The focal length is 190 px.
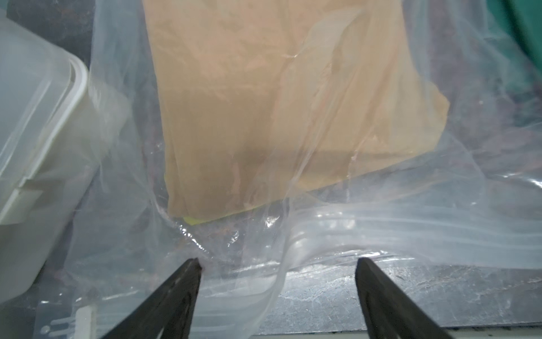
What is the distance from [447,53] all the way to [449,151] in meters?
0.118

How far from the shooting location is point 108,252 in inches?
8.87

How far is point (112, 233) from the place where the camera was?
22.7 cm

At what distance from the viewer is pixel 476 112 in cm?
23.0

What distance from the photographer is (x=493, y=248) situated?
0.705 feet

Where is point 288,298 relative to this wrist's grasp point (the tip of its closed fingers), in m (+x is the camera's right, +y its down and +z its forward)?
(0.018, 0.092, 0.120)

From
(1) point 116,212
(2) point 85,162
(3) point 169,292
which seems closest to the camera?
(3) point 169,292

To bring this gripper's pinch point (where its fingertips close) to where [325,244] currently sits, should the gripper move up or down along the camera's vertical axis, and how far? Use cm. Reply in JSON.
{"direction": "down", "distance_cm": 3.6}

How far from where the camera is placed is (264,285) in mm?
217

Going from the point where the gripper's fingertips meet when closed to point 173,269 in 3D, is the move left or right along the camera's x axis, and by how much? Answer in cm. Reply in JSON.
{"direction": "left", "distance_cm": 11.7}

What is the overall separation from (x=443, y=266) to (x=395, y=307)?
22.1cm

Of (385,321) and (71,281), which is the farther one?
(71,281)

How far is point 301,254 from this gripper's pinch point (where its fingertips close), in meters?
0.137

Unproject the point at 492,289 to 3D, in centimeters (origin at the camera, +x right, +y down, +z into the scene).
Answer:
(24.5, 13.0, 21.1)

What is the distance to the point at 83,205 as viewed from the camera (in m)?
0.229

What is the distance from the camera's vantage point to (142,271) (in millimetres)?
222

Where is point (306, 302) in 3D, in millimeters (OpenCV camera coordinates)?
(38, 146, 214)

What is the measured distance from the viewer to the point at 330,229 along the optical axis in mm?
222

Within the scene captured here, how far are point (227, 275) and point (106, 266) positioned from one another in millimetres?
146

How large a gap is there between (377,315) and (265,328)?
181mm

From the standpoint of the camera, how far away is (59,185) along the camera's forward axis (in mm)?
190

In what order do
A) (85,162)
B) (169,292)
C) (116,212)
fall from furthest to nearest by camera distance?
(116,212) > (85,162) > (169,292)

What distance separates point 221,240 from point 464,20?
401 mm

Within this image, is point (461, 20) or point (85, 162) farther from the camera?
point (461, 20)

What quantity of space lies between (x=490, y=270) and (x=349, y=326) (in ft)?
0.555

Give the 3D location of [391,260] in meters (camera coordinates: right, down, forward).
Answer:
(0.135, 0.103, 0.216)
